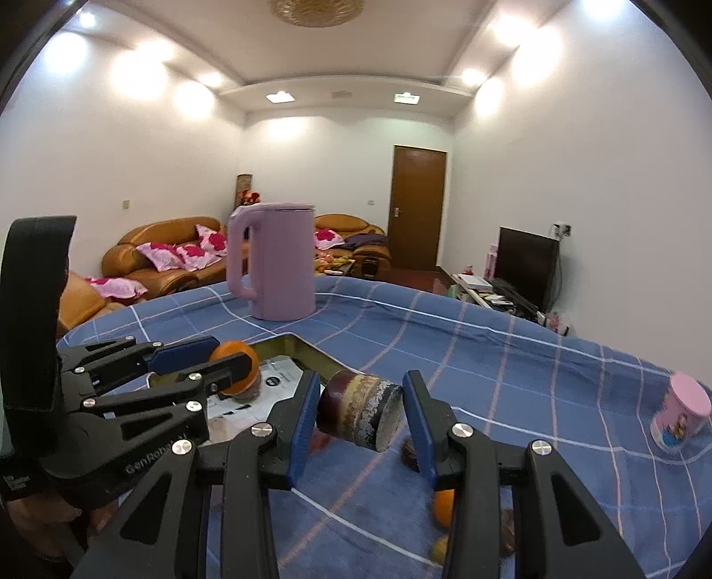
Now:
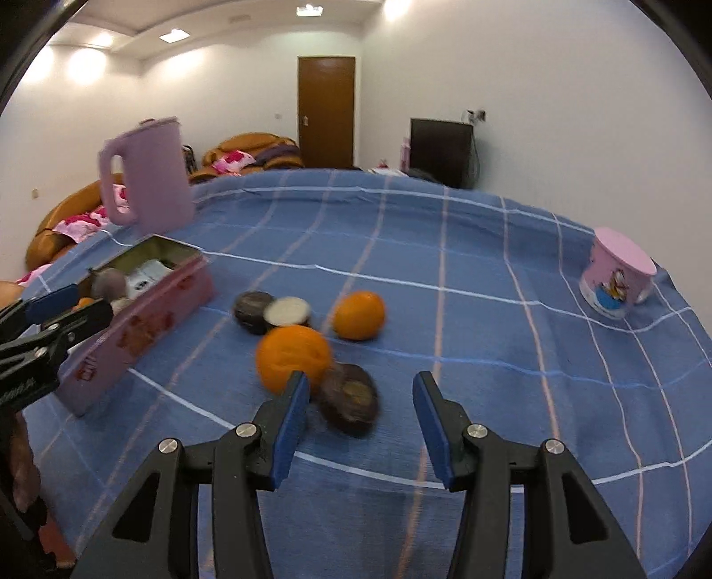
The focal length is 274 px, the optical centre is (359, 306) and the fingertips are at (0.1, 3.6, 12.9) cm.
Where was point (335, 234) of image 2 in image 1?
[466, 372]
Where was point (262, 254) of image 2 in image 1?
[400, 380]
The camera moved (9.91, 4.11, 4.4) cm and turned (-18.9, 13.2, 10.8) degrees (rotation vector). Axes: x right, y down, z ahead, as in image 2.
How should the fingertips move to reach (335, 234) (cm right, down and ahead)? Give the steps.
In image 1: (466, 372)
Lens distortion: too large to triangulate
Depth ≈ 35.2 cm
Right of the camera ≈ -3.2 cm
Down from the camera ≈ -9.6 cm
Offset = (right, down, depth) - fingertips = (-3.2, -9.6, 35.2) - (0.1, 3.6, 12.9) = (-3.3, -13.2, 22.3) cm
Is that point where the fingertips would close? no
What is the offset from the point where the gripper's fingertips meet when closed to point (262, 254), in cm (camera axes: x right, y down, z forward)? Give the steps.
In image 1: (400, 380)
Lens distortion: too large to triangulate
Depth ≈ 31.0 cm
Right of the camera ≈ -11.7 cm
Down from the camera ≈ -6.3 cm
Offset = (right, down, depth) - fingertips = (-11.7, -6.3, 31.0) - (0.1, 3.6, 12.9) = (-11.8, -9.9, 18.1) cm
Is that point where the fingertips would close? no
